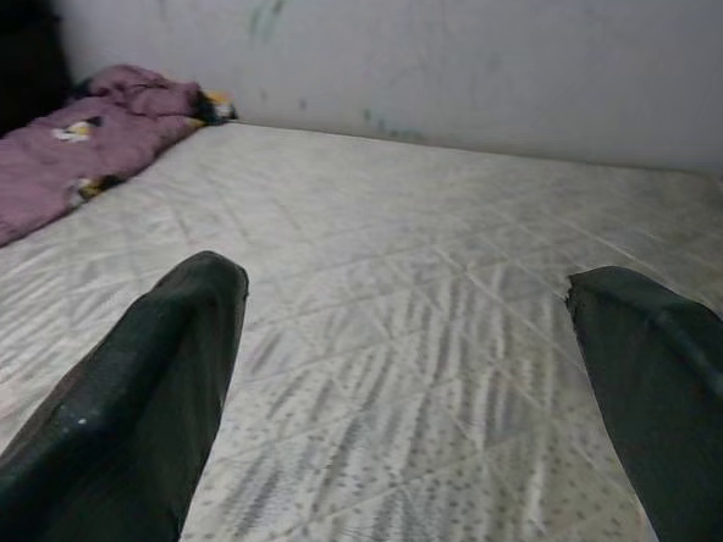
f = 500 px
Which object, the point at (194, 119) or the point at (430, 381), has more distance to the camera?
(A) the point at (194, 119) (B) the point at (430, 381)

A

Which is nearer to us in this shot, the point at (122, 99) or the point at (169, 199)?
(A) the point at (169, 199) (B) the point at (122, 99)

A

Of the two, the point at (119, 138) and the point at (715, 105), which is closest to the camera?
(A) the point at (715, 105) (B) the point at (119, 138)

A

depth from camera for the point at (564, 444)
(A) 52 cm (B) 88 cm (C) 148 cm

A

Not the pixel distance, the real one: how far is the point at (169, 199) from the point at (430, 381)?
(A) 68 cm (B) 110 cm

A

